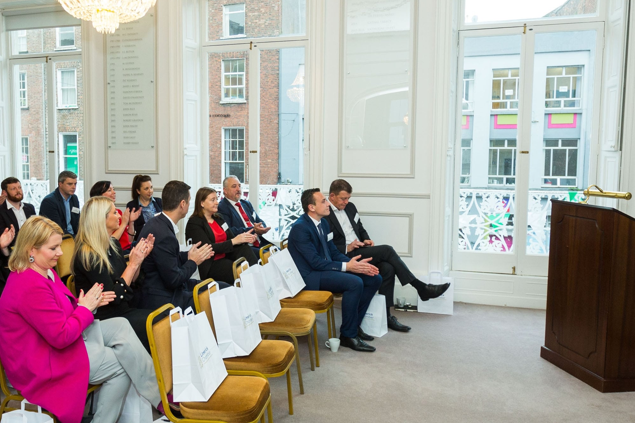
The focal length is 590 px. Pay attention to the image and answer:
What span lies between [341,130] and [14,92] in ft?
14.2

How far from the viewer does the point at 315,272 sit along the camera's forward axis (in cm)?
472

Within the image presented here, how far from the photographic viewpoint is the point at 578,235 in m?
4.27

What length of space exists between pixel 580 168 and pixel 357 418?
148 inches

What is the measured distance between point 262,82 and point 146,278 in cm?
339

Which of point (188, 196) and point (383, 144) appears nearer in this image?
point (188, 196)

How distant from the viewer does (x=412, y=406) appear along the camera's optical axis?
3705 mm

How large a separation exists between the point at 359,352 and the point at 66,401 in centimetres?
254

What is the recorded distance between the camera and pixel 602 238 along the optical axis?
4041 millimetres

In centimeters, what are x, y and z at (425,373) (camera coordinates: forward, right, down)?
(426, 72, 111)

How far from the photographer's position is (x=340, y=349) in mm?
4687

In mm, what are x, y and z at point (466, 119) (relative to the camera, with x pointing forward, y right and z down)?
(6214, 1455, -933)

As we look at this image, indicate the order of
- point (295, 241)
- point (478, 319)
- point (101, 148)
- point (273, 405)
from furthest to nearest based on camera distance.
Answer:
point (101, 148) → point (478, 319) → point (295, 241) → point (273, 405)

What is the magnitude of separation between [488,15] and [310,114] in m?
1.97

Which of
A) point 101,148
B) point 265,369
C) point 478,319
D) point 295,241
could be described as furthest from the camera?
point 101,148

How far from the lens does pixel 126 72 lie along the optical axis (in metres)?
6.47

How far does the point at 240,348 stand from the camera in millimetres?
3076

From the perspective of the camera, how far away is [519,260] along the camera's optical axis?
6163mm

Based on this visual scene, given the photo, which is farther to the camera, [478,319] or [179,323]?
[478,319]

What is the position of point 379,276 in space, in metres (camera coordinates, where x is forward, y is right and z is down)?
(4.89, 0.46, 0.51)

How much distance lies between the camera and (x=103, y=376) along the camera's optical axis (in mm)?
2736

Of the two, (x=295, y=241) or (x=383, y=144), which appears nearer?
(x=295, y=241)

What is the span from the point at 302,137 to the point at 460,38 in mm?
1835
